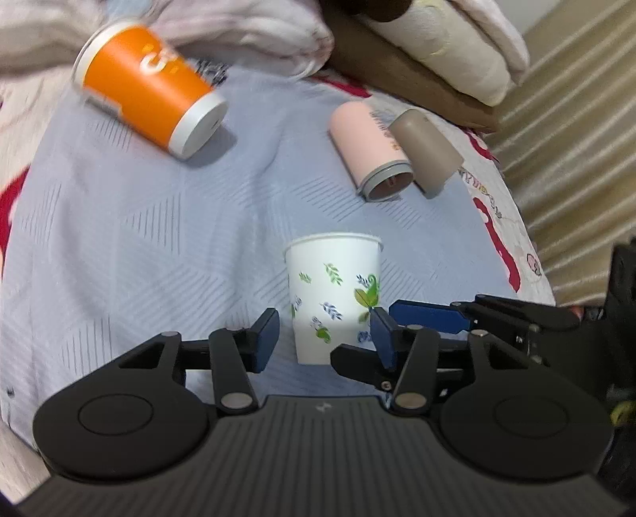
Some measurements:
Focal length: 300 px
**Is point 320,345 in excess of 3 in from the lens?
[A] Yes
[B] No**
A

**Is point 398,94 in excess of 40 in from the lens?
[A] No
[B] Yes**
A

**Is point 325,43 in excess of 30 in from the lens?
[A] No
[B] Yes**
A

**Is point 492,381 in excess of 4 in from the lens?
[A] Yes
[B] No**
B

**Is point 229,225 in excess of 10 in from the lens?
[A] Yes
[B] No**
B

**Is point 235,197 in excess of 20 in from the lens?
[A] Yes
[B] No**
B

